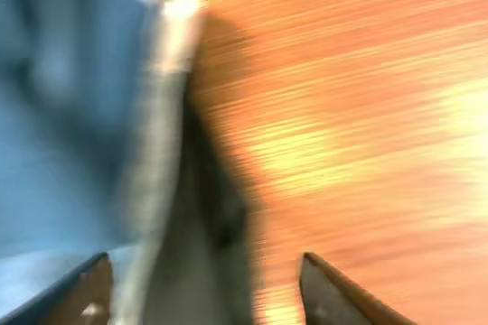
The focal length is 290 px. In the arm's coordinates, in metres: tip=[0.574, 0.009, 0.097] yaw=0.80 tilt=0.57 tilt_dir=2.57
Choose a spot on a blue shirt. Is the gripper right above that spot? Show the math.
Blue shirt: at (17, 135)
Going straight down, the gripper lands at: (225, 229)
Gap right in the image ≈ -0.107 m
Gap up in the image ≈ 0.053 m
Image right, in the arm's axes = (cos(yaw), sin(yaw)) = (cos(0.80), sin(0.80)) = (0.697, 0.717)
Image up, in the arm's axes = (-sin(yaw), cos(yaw)) = (-0.717, 0.697)
Move = gap right · image right + gap up · image up = -0.107 · (0.697, 0.717) + 0.053 · (-0.717, 0.697) = (-0.113, -0.040) m
Target = tip + move = (0.574, 0.009) + (-0.113, -0.040) = (0.461, -0.031) m
Length of the move = √((-0.113)² + (-0.040)²) = 0.120 m
Lined up (within 0.02 m)? 0.120 ≥ 0.02, so no
